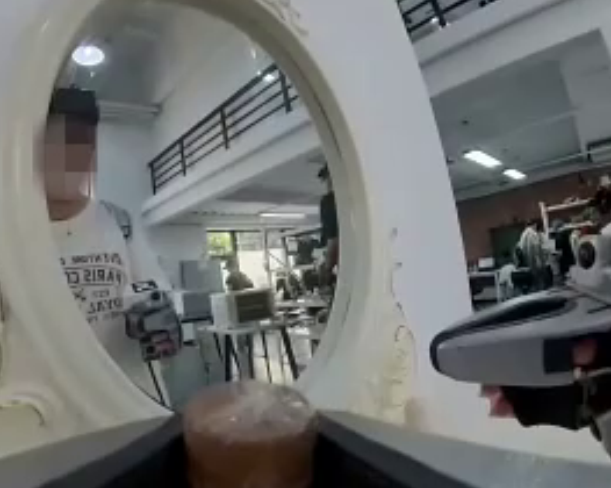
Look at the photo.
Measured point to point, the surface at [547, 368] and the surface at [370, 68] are twenty-eight inches apart.
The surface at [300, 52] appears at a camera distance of twenty-one inches.
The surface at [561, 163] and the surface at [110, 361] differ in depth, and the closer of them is the surface at [110, 361].
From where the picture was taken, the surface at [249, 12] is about nineteen inches away.
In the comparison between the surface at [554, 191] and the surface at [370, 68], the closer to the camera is the surface at [370, 68].
